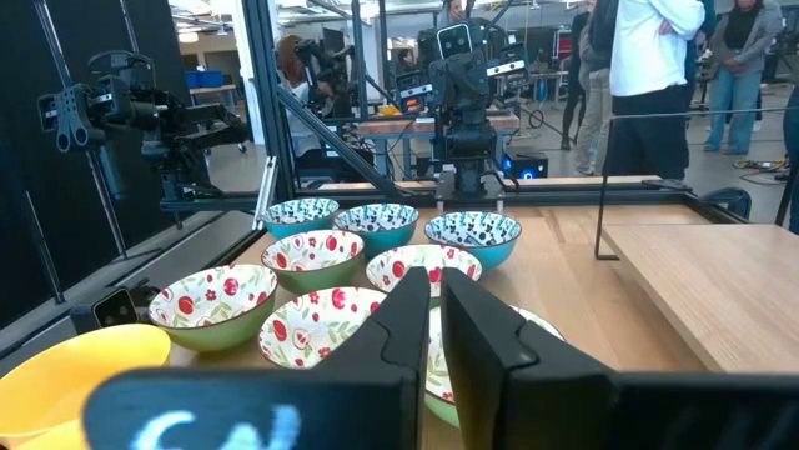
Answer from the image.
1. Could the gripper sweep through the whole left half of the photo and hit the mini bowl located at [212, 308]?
Yes
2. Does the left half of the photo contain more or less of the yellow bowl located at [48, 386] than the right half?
More
